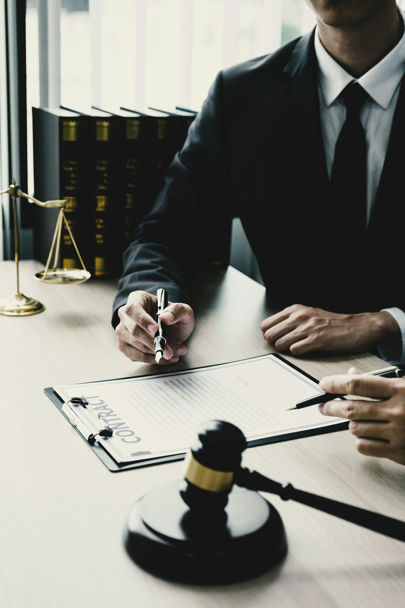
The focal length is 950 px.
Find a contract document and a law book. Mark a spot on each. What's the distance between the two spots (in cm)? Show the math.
Contract document: pixel (196, 403), depth ≈ 105.4 cm
Law book: pixel (104, 192), depth ≈ 145.4 cm
Difference in the image plane ≈ 31.5 cm
Depth difference = 145.4 - 105.4 = 40.0 cm
Distance = √(difference in the image plane² + depth difference²) = √(31.5² + 40.0²) = 50.9 cm
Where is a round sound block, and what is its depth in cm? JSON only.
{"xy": [205, 537], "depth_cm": 80.9}
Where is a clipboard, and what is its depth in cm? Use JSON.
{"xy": [173, 457], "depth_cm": 94.7}
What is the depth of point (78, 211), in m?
1.459
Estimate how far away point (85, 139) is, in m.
1.427
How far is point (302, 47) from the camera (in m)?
1.482
